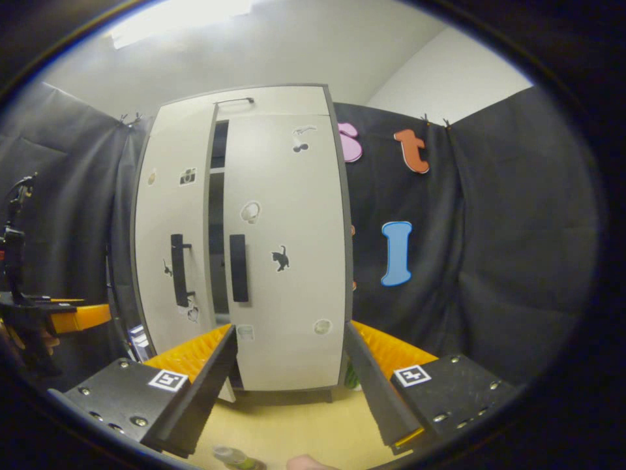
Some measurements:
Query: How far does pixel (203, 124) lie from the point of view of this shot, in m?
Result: 0.366 meters
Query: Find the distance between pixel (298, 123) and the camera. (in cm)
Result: 44.2 centimeters
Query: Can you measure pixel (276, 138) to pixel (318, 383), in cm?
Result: 68.7 centimeters
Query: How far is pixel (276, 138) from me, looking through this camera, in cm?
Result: 42.7 centimeters
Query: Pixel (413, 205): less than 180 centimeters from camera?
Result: Yes
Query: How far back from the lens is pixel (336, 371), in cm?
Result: 41.9 centimeters
